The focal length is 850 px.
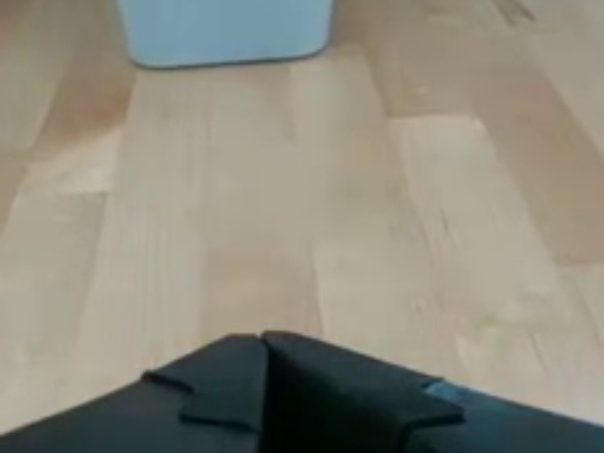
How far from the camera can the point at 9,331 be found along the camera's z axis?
1.085 feet

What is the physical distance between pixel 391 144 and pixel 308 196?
0.06 metres

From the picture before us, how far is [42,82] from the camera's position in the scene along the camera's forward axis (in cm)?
51.5

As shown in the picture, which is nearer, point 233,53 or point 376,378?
point 376,378

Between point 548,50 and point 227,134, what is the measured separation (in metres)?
0.22

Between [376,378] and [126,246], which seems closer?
[376,378]

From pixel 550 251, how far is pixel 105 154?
225mm

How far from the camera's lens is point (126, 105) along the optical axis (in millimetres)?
490

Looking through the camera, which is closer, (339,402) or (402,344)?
(339,402)

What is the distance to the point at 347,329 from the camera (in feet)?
1.11

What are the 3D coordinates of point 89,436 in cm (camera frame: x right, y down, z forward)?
(-1.6, 1.6, 6.3)

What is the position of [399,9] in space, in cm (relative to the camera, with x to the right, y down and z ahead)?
(6.6, -15.3, 60.7)

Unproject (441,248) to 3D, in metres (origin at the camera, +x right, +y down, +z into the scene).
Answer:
(0.059, 0.010, 0.380)

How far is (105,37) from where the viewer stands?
573 millimetres

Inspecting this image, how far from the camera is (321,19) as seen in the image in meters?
0.52

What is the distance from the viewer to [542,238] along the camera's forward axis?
388 mm

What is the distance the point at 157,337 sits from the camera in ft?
1.08

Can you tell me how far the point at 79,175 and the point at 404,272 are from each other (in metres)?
0.17

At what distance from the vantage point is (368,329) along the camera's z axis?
1.118 ft

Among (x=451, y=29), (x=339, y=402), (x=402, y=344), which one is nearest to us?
(x=339, y=402)

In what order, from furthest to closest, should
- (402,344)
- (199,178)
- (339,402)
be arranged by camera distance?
1. (199,178)
2. (402,344)
3. (339,402)

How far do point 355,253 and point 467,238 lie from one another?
0.166ft

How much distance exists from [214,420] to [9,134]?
1.406ft
